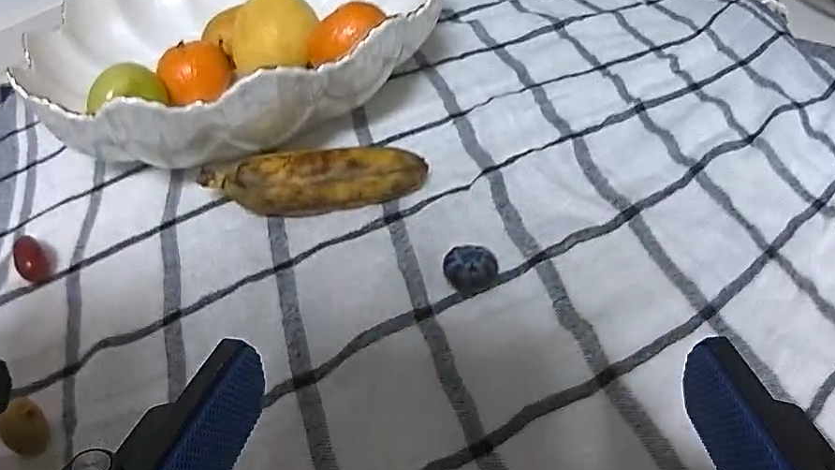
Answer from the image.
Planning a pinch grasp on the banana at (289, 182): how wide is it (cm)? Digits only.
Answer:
2.8
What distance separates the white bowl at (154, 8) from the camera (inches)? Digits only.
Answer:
15.3
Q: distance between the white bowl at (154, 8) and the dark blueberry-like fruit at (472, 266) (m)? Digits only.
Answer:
0.342
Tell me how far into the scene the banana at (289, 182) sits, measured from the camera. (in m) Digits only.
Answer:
0.246
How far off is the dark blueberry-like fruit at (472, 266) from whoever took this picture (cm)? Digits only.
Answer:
22.2
